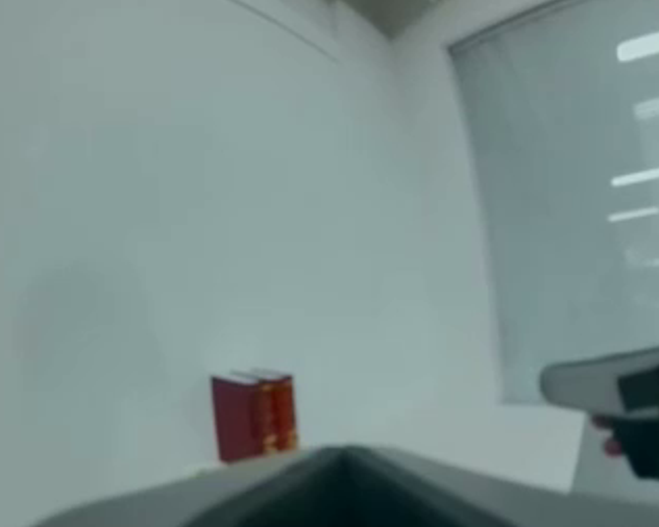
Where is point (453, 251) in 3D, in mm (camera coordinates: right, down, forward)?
(503, -56, 1227)

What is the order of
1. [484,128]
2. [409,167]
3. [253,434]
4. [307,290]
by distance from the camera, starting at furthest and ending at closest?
[409,167] → [484,128] → [307,290] → [253,434]

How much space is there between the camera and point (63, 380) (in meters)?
0.428

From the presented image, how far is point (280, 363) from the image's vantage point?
746 mm

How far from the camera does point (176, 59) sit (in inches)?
26.77

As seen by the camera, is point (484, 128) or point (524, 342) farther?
point (484, 128)

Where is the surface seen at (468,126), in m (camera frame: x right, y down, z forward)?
(0.584, -0.597, 1.233)

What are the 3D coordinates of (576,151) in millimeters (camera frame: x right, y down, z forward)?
(875, -422, 927)

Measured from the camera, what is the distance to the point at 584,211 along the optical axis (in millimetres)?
900

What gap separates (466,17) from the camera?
125.5cm

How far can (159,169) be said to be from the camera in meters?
0.622

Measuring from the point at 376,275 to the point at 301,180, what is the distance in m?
0.410

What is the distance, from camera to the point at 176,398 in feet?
1.836

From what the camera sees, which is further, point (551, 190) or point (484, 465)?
point (551, 190)

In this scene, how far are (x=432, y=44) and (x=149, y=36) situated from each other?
1.316 meters

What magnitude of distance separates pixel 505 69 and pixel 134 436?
67.56 inches

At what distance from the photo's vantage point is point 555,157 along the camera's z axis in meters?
0.981

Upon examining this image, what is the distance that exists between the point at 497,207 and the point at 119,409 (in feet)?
4.296

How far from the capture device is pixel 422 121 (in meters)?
1.385

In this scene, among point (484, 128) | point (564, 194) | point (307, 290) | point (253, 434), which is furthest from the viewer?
point (484, 128)

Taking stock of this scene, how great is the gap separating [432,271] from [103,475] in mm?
1253

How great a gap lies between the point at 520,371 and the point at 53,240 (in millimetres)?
1368
